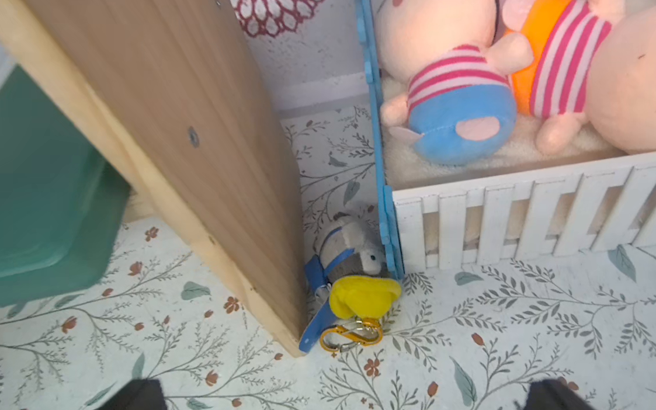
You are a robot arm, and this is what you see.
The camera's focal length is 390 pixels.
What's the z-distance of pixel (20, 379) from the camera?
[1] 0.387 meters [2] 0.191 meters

[1] 0.387 meters

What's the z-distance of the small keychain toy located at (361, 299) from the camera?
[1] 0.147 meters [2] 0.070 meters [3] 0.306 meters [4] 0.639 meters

[3] 0.306 meters

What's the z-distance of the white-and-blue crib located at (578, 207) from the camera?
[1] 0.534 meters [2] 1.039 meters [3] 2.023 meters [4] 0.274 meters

[4] 0.274 meters

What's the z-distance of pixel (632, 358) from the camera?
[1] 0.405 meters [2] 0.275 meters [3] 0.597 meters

[2] 0.275 meters

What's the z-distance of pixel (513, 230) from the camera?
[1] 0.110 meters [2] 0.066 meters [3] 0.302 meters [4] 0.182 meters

[3] 0.302 meters

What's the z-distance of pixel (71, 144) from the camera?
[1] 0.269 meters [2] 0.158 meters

[2] 0.158 meters

